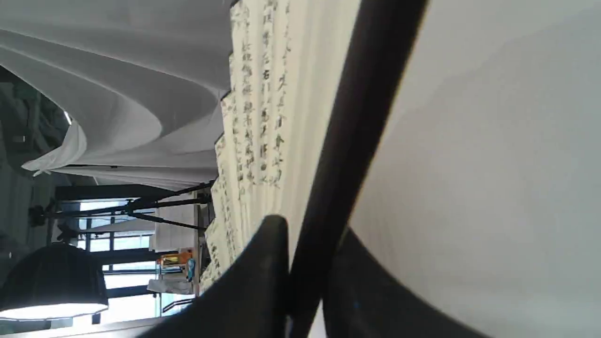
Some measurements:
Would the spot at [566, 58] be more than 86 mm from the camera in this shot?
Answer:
Yes.
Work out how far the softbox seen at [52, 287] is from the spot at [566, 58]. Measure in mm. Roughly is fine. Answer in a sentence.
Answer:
distance from the softbox seen at [52, 287] to the spot at [566, 58] is roughly 3872 mm
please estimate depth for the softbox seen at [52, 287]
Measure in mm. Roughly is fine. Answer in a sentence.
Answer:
The estimated depth of the softbox seen at [52, 287] from the camera is 3286 mm.
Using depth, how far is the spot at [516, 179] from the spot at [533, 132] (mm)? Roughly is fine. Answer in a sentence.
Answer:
In the real scene, the spot at [516, 179] and the spot at [533, 132] are separated by 27 mm, point to point.
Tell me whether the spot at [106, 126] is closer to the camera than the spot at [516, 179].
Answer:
No.
